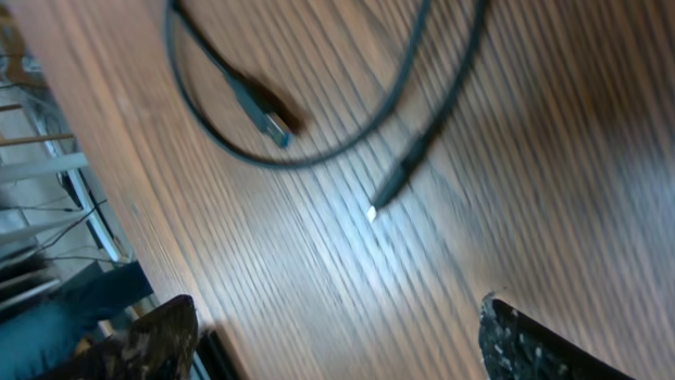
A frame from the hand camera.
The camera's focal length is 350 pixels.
Which is further into the scene, the spot at pixel 413,237 or the spot at pixel 112,60?
A. the spot at pixel 112,60
B. the spot at pixel 413,237
A. the spot at pixel 112,60
How far is the spot at pixel 416,328 from me, looking through this camera?
A. 8.4 cm
B. 16.1 cm
C. 30.8 cm
D. 59.1 cm
B. 16.1 cm
Estimate, in the real 3D scene, the distance from the spot at pixel 671,51 to the spot at pixel 416,328.
A. 23.9 cm
B. 43.2 cm
C. 13.3 cm
C. 13.3 cm
Of the spot at pixel 561,317 and the spot at pixel 671,51, which lies nearer to the camera?
A. the spot at pixel 671,51
B. the spot at pixel 561,317
A. the spot at pixel 671,51
Say how far the spot at pixel 413,237 is from the spot at pixel 507,353.
A. 7.1 cm
B. 30.6 cm
C. 14.7 cm
A. 7.1 cm
In this picture, how far from the camera is the spot at pixel 507,353?
A. 8.1 cm
B. 3.0 cm
C. 4.9 cm
D. 13.4 cm
A. 8.1 cm
the depth at the spot at pixel 649,36?
A. 5.0 cm
B. 17.9 cm
C. 9.4 cm
C. 9.4 cm
